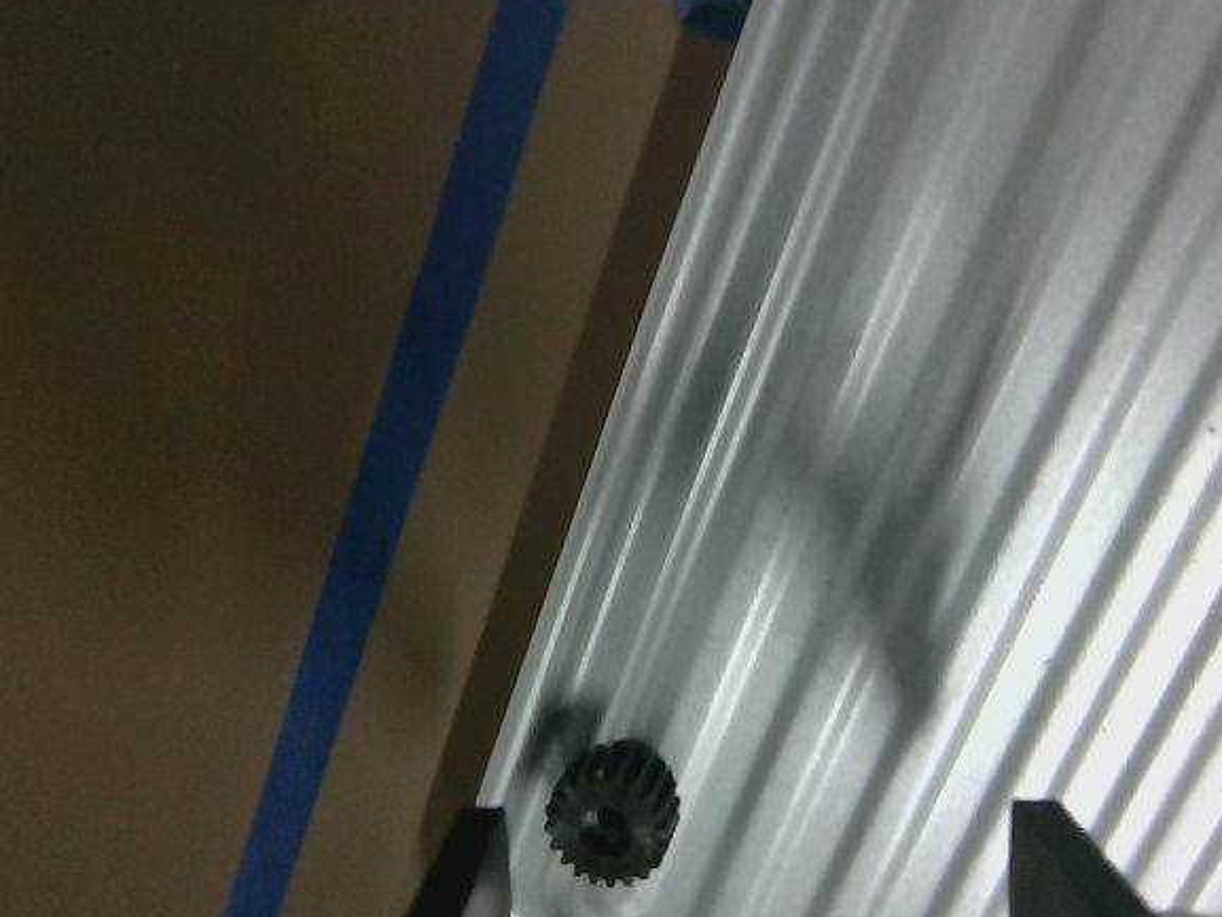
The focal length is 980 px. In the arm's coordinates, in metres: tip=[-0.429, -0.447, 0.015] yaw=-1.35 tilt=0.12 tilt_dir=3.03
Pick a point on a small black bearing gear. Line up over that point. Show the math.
Small black bearing gear: pixel (615, 801)
Spot straight below the gripper: (754, 803)
Offset right in the image ≈ -0.023 m
Offset up in the image ≈ 0.007 m
Image right, in the arm's axes = (cos(yaw), sin(yaw)) = (cos(-1.35), sin(-1.35)) = (0.219, -0.976)
Image up, in the arm's axes = (-sin(yaw), cos(yaw)) = (0.976, 0.219)
Move = offset right × image right + offset up × image up = -0.023 × (0.219, -0.976) + 0.007 × (0.976, 0.219) = (0.002, 0.024) m
Goal = tip + move = (-0.429, -0.447) + (0.002, 0.024) = (-0.427, -0.423) m
Distance to move = √(0.002² + 0.024²) = 0.024 m
Already lined up (within 0.02 m)? 0.024 ≥ 0.02, so no
